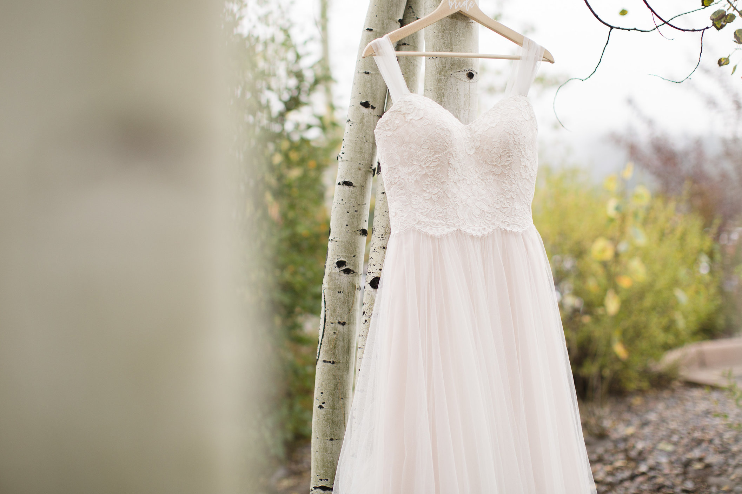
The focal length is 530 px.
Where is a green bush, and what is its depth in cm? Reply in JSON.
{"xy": [624, 275], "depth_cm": 284.1}
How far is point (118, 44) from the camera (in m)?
1.173
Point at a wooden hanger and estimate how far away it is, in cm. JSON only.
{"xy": [469, 12], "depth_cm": 129.5}
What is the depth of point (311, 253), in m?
2.381
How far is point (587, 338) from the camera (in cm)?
288.4
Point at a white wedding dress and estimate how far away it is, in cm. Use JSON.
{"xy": [462, 317], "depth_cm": 115.2}
